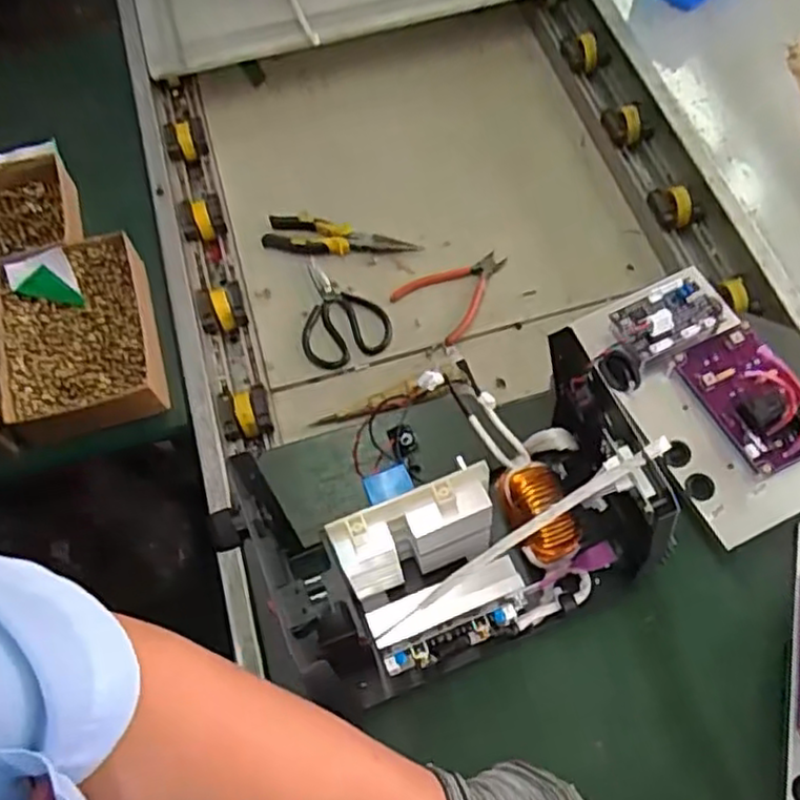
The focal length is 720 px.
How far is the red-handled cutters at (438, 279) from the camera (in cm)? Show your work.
Edges: (505, 263), (444, 338)
Actual span ≈ 12.0 cm
Span in the image = sqrt((505 - 444)^2 + (338 - 263)^2) = 97 px
Depth = focal length * actual span / span in the image = 720 * 12.0 / 97 = 89.1 cm
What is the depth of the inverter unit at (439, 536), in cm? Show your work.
Edges: (273, 622), (664, 438)
Actual span ≈ 32.5 cm
Span in the image = sqrt((664 - 273)^2 + (622 - 438)^2) = 432 px
Depth = focal length * actual span / span in the image = 720 * 32.5 / 432 = 54.2 cm
